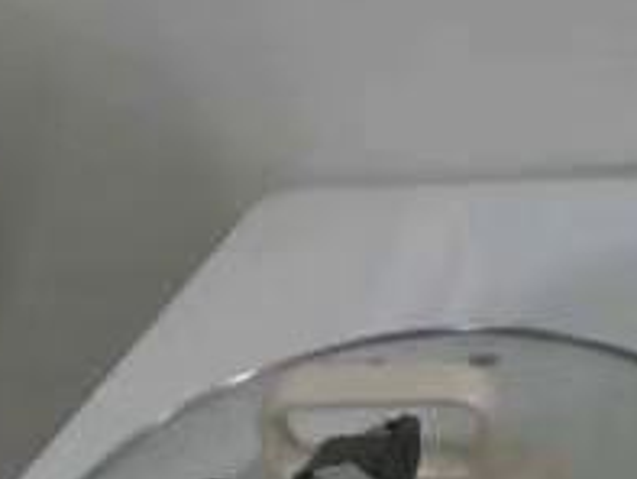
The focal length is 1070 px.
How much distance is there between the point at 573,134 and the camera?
67.7cm

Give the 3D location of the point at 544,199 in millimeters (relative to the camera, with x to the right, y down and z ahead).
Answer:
(143, -25, 663)

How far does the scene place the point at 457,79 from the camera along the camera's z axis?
0.683 m

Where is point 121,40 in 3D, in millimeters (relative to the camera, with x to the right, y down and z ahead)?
(-122, -130, 737)

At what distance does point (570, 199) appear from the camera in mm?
656

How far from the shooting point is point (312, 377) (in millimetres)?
389

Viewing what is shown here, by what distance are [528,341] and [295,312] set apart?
137 mm

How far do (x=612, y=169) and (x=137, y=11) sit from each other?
324mm

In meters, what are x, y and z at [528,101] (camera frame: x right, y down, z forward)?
(0.136, -0.089, 0.677)

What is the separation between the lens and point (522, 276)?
0.574 m

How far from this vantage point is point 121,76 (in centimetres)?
74.8

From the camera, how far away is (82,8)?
0.734m

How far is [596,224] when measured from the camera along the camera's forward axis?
0.615 metres

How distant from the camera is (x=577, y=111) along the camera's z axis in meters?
0.670
